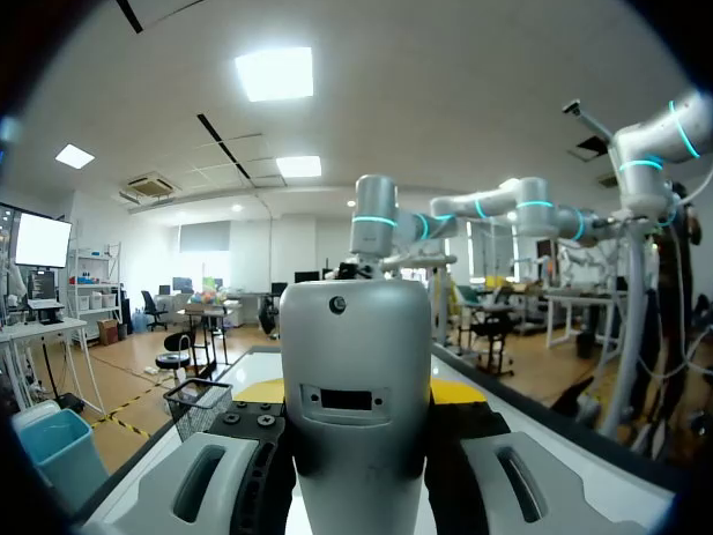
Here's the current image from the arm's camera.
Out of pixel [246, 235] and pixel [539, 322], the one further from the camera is pixel [246, 235].
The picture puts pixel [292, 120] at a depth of 7.1ft.
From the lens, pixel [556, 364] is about 6.1ft away.
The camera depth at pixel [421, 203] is 14.8ft.
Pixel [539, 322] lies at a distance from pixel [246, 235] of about 20.2ft.
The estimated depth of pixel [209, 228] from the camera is 15.8ft.
